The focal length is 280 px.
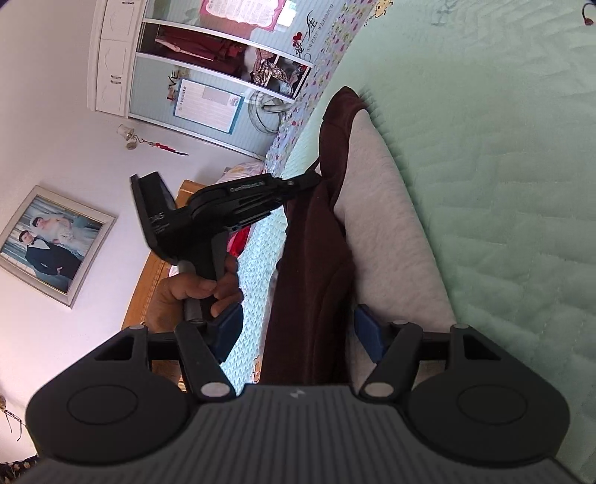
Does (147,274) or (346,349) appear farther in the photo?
(147,274)

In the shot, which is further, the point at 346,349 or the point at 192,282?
the point at 192,282

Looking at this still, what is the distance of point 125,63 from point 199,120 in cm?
100.3

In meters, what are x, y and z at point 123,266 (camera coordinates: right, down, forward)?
(-1.152, 0.143, 1.553)

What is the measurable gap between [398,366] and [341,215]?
16.8 centimetres

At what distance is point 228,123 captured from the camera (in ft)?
7.79

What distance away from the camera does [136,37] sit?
1.62 metres

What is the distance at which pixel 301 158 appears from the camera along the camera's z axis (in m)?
0.63

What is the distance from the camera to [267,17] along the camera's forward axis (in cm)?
160.0

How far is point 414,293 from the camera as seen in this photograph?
0.12m

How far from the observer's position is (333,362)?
0.14 meters

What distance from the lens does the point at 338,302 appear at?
15.3 cm

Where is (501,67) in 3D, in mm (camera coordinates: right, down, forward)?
(130, -115, 117)

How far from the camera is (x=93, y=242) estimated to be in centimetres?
152.3

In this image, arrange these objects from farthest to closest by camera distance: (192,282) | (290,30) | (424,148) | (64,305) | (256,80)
(256,80), (290,30), (64,305), (192,282), (424,148)

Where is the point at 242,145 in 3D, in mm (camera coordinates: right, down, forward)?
(-566, -970, 2565)

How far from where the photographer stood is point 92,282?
1.39 metres

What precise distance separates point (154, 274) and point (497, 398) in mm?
1678

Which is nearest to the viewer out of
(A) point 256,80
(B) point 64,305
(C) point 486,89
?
(C) point 486,89

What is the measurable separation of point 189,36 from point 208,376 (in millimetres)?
2632

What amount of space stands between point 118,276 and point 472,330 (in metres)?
1.89

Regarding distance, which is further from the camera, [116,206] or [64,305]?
[116,206]

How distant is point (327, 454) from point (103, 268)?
76.01 inches
